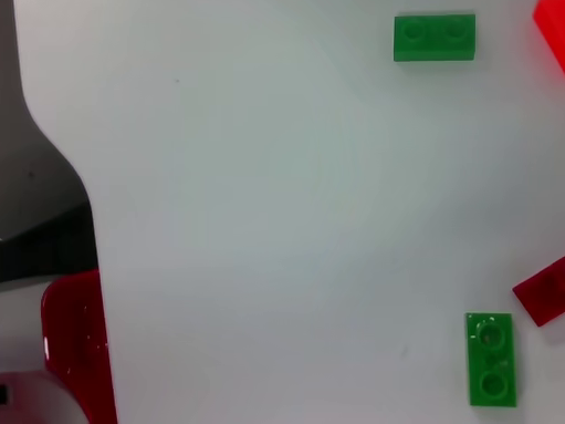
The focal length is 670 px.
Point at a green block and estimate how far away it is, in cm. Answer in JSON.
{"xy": [489, 330], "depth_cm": 23.7}
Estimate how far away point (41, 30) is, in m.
0.30
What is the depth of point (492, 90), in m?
0.26
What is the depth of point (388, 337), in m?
0.25
